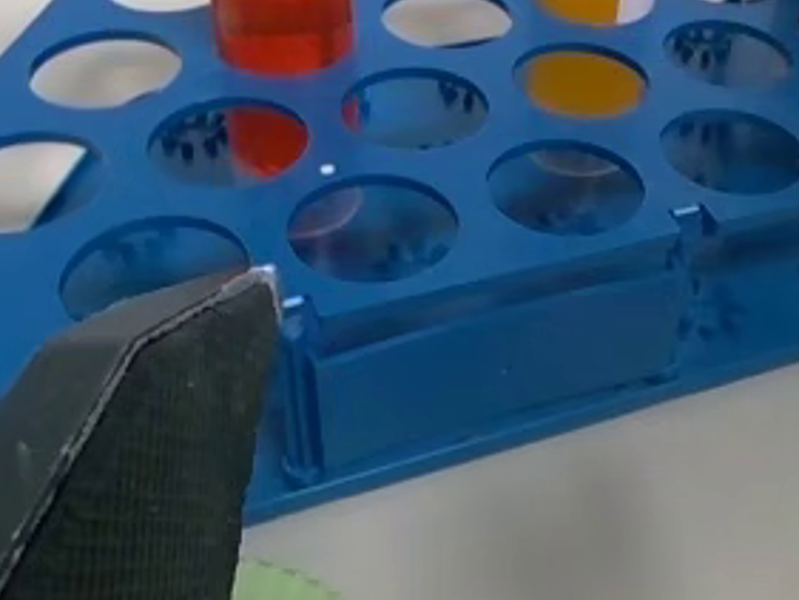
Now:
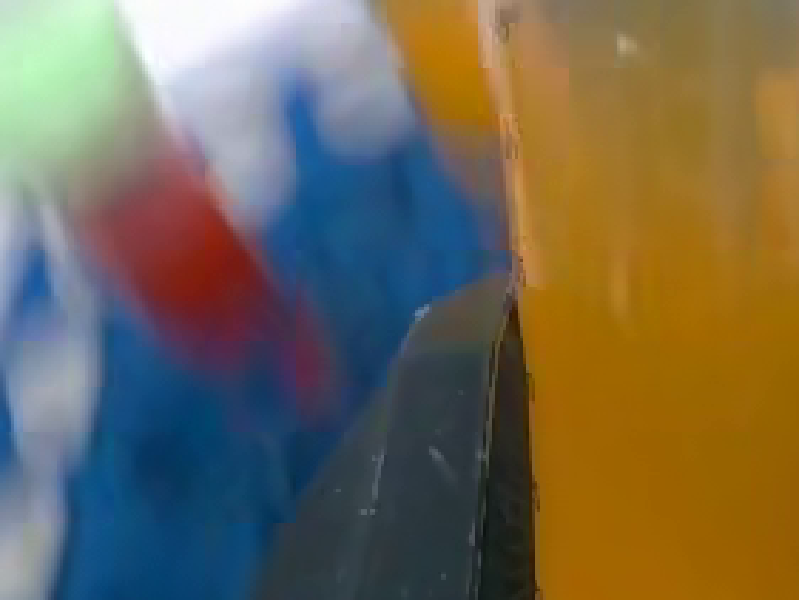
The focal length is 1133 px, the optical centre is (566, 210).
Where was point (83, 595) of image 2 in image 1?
[101, 187]
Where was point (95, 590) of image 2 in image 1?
[116, 185]
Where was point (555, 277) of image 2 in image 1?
moved
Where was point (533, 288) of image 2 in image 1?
moved
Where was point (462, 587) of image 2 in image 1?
on the gripper
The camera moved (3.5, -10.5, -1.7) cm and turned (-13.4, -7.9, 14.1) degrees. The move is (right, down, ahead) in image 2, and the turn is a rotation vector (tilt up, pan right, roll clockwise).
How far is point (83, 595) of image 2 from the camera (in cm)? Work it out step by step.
Match in image 1: (101, 187)
Lens distortion: small
Corrected for the turn = (101, 187) rotated by (13.4, 7.9, -14.1) degrees = (242, 20)
Shift in y = 20 - 595 = -575 px
Pixels from centre = 20 - 210 = -190 px
Depth = (focal length * move down - pixels from centre * move ahead) / shift = (1133 * (-10.5) - (-190) * (-1.7)) / (-575) = (-11896.5 - 323) / (-575) = -12219.5 / (-575) = 21.3 cm
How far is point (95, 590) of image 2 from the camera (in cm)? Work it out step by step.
Match in image 1: (116, 185)
Lens distortion: small
Corrected for the turn = (116, 185) rotated by (13.4, 7.9, -14.1) degrees = (255, 14)
Shift in y = 14 - 590 = -576 px
Pixels from centre = 14 - 210 = -196 px
Depth = (focal length * move down - pixels from centre * move ahead) / shift = (1133 * (-10.5) - (-196) * (-1.7)) / (-576) = (-11896.5 - 333.2) / (-576) = -12229.7 / (-576) = 21.2 cm
